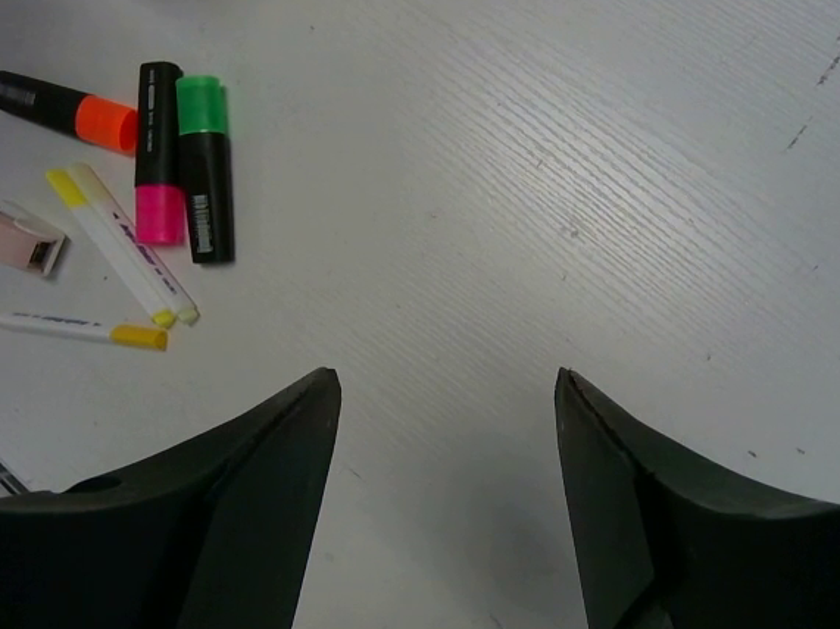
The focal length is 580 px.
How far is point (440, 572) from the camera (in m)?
0.316
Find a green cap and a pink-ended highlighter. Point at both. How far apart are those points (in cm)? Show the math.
Green cap: at (200, 96), depth ≈ 32.1 cm
Pink-ended highlighter: at (158, 193), depth ≈ 32.8 cm
Difference across the image ≈ 6.0 cm
Depth difference = 32.8 − 32.1 = 0.7 cm
Total distance = √(difference across the image² + depth difference²) = √(6.0² + 0.7²) = 6.0 cm
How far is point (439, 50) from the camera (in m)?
0.309
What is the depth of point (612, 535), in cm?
9.4
